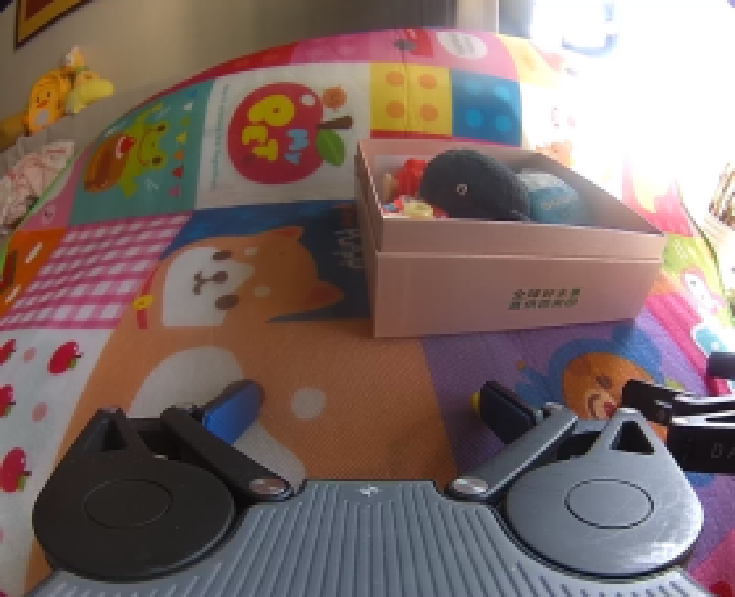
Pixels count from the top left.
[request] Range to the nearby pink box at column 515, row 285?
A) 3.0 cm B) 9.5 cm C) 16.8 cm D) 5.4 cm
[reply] C)
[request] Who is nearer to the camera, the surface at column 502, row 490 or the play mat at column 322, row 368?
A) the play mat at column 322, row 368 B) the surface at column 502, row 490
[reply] B)
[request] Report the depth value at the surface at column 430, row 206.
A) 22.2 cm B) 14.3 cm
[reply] A)
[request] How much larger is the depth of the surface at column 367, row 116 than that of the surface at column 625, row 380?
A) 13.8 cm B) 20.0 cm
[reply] B)
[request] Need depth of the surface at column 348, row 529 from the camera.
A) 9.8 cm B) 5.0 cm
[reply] B)
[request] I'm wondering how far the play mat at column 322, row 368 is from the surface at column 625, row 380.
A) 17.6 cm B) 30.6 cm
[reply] A)
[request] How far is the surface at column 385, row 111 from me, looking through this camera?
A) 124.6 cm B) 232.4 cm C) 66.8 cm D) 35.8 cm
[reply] D)
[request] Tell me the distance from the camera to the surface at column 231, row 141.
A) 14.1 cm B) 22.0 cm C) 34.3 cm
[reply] C)
